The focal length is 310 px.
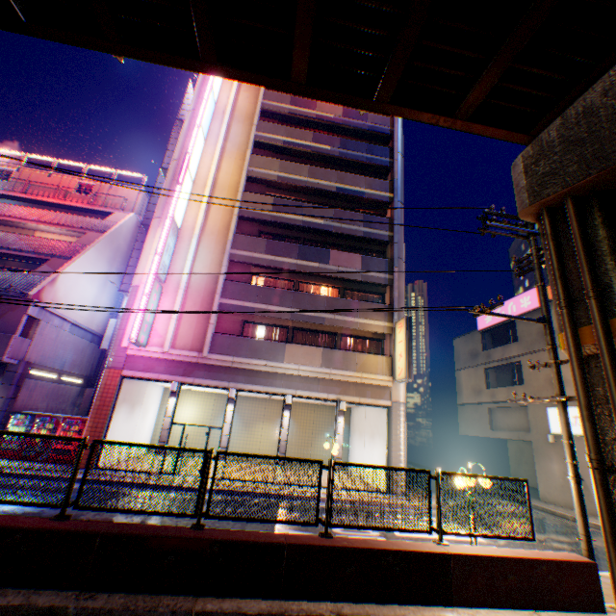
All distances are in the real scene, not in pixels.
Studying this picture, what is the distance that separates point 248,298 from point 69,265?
33.9 ft

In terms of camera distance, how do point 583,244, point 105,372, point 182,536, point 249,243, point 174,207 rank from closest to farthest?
point 182,536, point 583,244, point 105,372, point 174,207, point 249,243

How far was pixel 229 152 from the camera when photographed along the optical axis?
20.8 meters

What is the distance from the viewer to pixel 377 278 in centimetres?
1911

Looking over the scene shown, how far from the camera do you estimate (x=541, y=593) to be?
560cm

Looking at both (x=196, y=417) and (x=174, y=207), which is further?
(x=196, y=417)

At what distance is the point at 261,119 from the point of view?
23.7 meters

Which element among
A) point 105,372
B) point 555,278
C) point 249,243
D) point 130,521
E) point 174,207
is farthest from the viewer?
point 249,243

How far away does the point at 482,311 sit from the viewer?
8.09 metres

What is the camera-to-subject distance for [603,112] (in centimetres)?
529

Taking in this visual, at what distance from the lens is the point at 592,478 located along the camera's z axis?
16.0ft

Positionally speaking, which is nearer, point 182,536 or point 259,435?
point 182,536

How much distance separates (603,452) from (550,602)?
9.83 feet

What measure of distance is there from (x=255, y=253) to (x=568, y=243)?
14961 millimetres

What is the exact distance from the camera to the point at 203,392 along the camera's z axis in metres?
22.6

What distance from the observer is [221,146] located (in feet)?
67.5

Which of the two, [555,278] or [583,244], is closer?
[583,244]

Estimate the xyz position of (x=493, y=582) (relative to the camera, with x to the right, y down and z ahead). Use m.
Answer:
(3.33, 4.94, 5.54)

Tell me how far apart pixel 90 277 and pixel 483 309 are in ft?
71.3

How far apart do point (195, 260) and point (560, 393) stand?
17096 mm

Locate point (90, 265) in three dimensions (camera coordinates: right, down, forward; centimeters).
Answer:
(-1362, -269, 1933)

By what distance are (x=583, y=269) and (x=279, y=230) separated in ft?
56.8

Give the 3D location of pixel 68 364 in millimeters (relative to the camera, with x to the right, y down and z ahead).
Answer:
(-14427, 3396, 18578)
